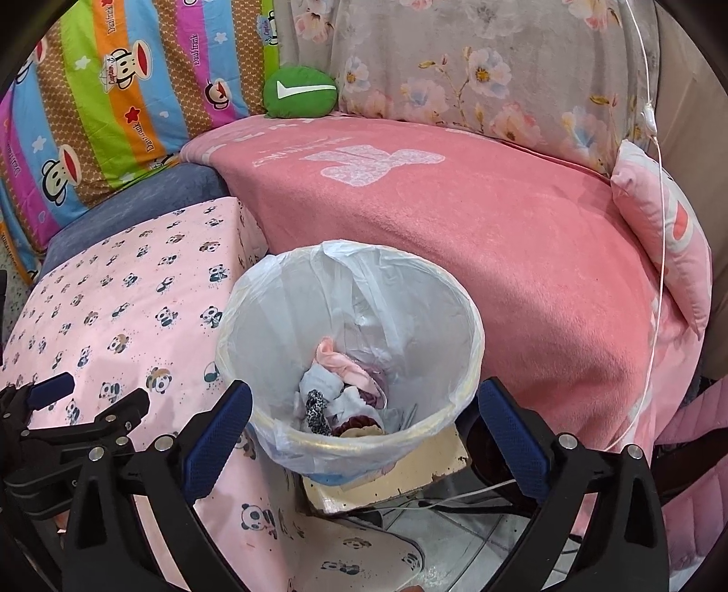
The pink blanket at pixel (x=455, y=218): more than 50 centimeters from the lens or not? Nope
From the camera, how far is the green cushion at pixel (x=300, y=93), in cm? I'd say 96.2 centimeters.
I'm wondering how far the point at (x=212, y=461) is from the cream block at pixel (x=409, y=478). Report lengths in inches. Just about 14.8 inches.
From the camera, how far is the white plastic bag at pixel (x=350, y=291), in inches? 14.2 inches or so.
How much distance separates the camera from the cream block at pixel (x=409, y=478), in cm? It's about 36.6 centimeters away.
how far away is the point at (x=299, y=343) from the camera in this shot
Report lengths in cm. Approximately 38.5 centimeters.
